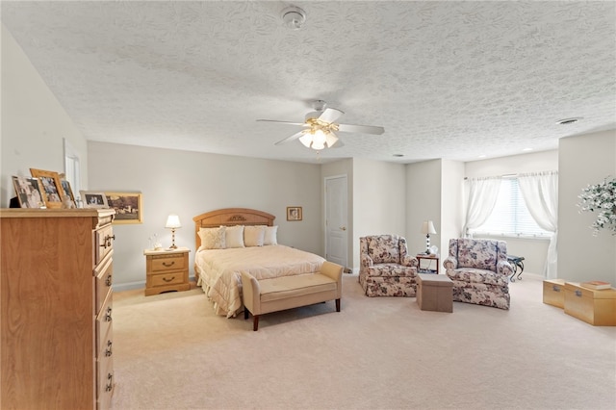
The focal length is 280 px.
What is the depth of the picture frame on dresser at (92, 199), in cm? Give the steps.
Opposite edges: (81, 198), (107, 200)
Physical size ≈ 24.5 cm
Size in pixels = √((107 − 81)² + (200 − 198)²) = 26 px
Depth = focal length × physical size ÷ size in pixels = 280 × 24.5 ÷ 26 = 263.8 cm
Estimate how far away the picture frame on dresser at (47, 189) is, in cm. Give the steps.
Opposite edges: (41, 169), (60, 208)
Physical size ≈ 30.0 cm
Size in pixels = √((60 − 41)² + (208 − 169)²) = 43 px
Depth = focal length × physical size ÷ size in pixels = 280 × 30.0 ÷ 43 = 195.3 cm
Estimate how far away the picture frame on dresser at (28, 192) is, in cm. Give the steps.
Opposite edges: (12, 176), (46, 207)
Physical size ≈ 27.8 cm
Size in pixels = √((46 − 12)² + (207 − 176)²) = 46 px
Depth = focal length × physical size ÷ size in pixels = 280 × 27.8 ÷ 46 = 169.2 cm
